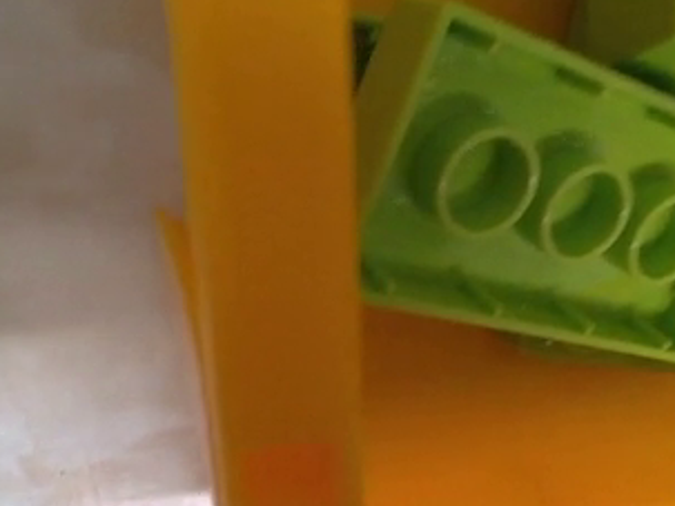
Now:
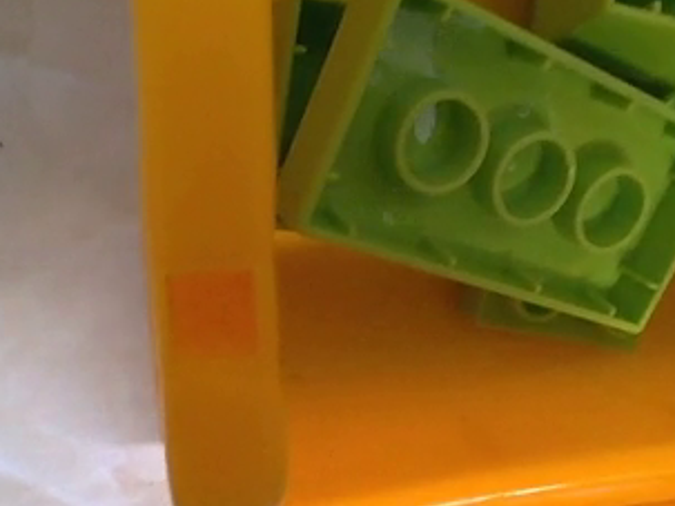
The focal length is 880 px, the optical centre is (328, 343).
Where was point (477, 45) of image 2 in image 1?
moved
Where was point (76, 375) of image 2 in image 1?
out of view
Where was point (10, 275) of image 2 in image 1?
out of view
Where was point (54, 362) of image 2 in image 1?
out of view
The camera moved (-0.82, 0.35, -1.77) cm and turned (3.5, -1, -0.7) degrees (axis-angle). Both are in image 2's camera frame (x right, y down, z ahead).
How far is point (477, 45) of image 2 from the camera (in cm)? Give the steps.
Same point in image 1: it moved, so can't triangulate
Depth ≈ 10.6 cm
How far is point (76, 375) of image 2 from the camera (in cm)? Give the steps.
Same point in image 1: out of view, so can't triangulate
Depth ≈ 14.6 cm
